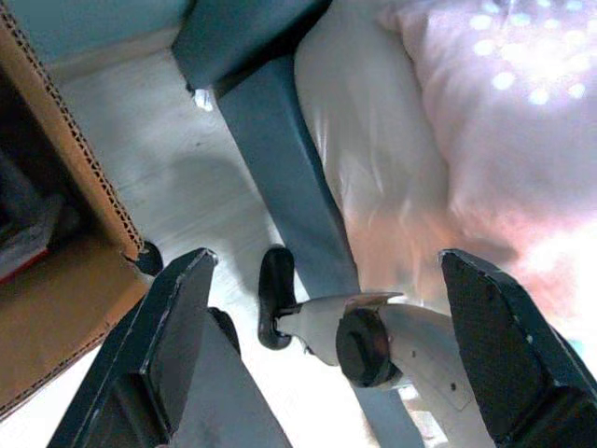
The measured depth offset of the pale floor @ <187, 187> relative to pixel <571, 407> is 57.2 cm.
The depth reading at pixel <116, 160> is 58.0 cm.
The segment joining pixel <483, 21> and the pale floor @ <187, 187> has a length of 48.6 cm.
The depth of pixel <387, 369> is 34.5 cm.
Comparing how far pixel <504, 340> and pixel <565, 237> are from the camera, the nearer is pixel <504, 340>.
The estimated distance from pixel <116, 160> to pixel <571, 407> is 62.5 cm.
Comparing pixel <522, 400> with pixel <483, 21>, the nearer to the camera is pixel <522, 400>.
